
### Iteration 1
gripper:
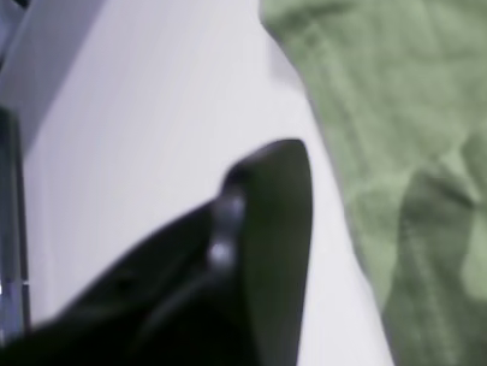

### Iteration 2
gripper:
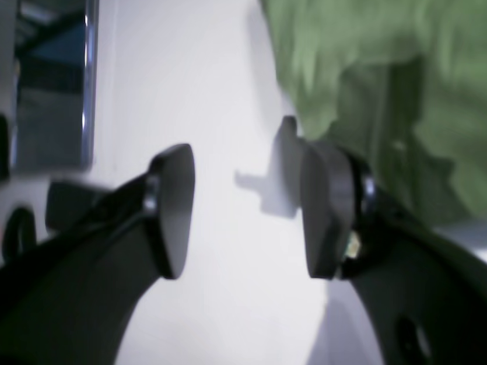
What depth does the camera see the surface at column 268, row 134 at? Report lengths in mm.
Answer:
284 mm
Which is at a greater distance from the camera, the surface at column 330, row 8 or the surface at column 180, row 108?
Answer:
the surface at column 180, row 108
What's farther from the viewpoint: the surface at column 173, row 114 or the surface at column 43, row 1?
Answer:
the surface at column 43, row 1
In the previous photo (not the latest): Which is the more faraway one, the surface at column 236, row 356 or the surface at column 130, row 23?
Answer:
the surface at column 130, row 23
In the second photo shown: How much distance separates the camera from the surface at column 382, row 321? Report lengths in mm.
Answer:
79 mm
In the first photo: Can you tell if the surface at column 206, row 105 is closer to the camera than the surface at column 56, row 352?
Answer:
no
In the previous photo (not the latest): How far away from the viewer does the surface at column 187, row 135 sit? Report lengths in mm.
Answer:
316 mm
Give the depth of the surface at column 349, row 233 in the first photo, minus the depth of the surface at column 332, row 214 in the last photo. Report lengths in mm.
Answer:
122 mm
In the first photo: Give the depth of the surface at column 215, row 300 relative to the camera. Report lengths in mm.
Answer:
89 mm
